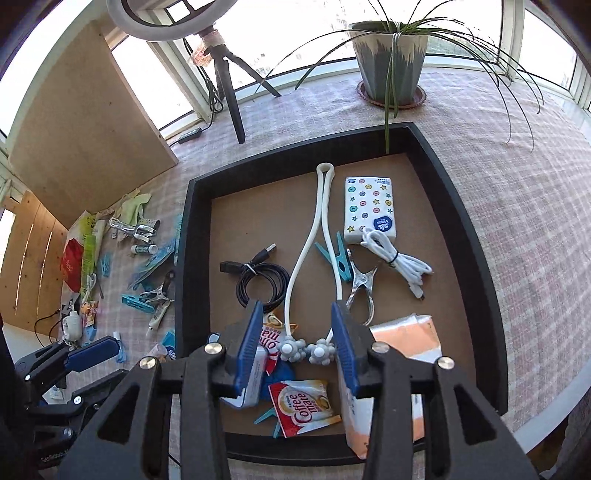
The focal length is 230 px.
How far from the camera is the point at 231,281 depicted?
26.5cm

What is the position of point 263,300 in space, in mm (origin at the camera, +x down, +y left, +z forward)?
(60, 37, 244)

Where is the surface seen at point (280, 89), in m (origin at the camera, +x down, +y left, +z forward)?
(-0.347, 0.036, 0.417)

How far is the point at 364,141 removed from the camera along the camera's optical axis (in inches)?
10.15

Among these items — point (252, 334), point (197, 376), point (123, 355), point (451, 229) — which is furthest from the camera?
point (123, 355)

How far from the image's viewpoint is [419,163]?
0.238 metres

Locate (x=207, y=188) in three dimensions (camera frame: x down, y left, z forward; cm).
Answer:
(-8.4, 12.9, 30.5)

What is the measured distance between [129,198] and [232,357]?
1.688 ft

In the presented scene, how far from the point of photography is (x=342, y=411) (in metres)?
0.162

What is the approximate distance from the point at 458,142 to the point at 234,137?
390 mm

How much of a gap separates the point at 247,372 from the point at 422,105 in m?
0.450

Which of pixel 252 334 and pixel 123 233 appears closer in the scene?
pixel 252 334

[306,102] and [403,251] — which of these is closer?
[403,251]

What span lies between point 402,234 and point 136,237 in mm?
388

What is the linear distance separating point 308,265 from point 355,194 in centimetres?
9.2

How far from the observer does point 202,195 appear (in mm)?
303

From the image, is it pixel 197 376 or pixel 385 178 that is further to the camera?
pixel 385 178

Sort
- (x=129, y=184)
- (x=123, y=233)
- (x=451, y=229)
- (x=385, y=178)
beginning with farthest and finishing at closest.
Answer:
(x=129, y=184), (x=123, y=233), (x=385, y=178), (x=451, y=229)

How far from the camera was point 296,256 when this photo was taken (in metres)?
0.255

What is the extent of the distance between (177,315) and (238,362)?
0.606 ft

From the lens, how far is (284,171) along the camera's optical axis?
0.294 metres

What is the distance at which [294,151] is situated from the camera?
268 mm

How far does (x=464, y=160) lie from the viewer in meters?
0.245
